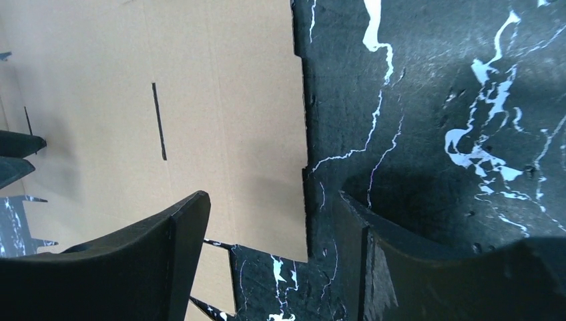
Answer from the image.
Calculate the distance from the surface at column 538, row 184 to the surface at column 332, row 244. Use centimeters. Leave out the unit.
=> 9.8
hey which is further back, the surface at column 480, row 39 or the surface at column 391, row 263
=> surface at column 480, row 39
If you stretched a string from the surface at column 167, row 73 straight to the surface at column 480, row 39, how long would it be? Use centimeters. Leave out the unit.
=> 18.8
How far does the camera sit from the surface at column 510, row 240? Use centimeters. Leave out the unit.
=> 12.1
